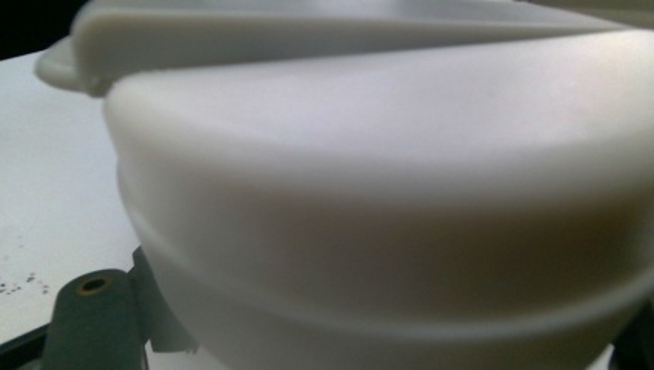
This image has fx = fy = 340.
In camera coordinates, point [102, 262] has a depth of 6.3 inches.
Measured from the camera, point [77, 204] is 7.6 inches away.
Along the camera's viewing axis, point [105, 238] is 6.8 inches out.
As the crow flies, point [77, 204] to point [85, 250] is 1.7 inches.
